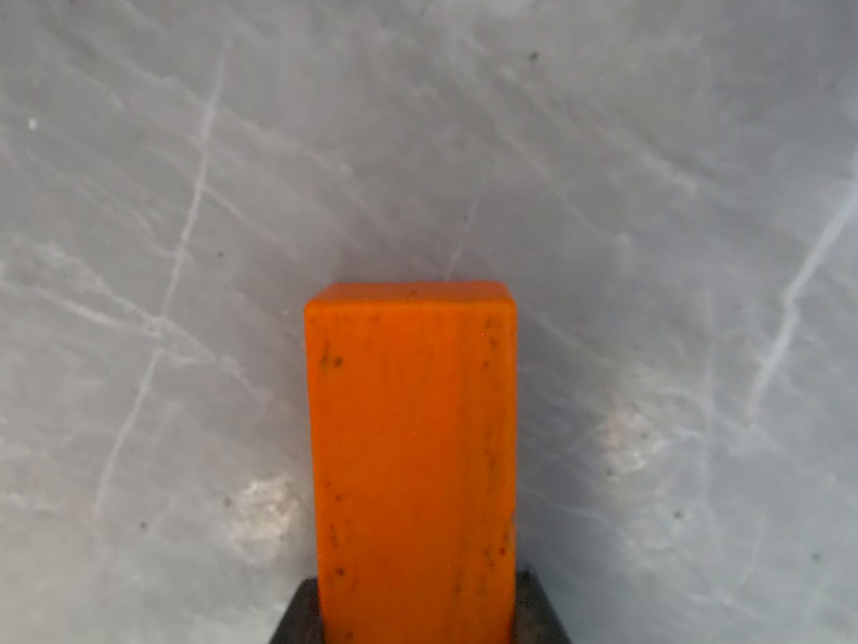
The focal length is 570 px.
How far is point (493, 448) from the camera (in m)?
0.08
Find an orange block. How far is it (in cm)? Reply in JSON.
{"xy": [410, 348], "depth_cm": 7.5}
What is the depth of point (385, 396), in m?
0.08
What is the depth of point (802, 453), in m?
0.09
